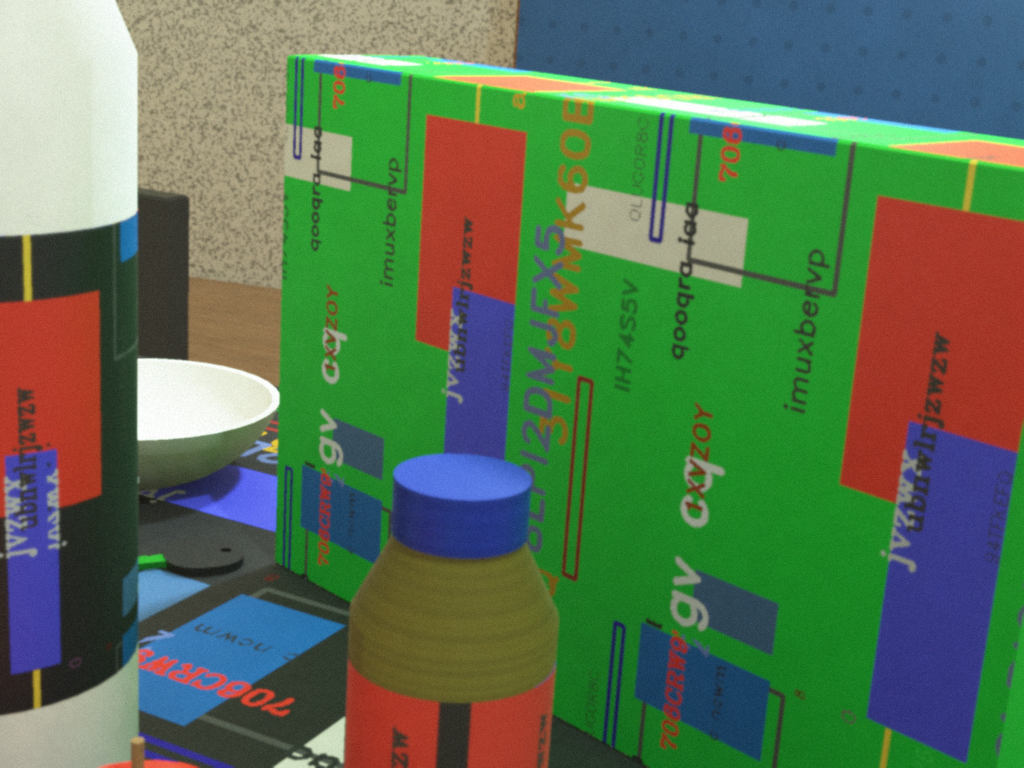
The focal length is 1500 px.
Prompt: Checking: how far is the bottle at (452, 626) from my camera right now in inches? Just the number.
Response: 12.3

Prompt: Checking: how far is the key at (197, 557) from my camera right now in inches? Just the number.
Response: 20.7

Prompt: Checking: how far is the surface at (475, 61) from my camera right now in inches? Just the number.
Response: 146.6

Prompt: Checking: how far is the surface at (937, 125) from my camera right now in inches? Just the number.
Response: 53.1

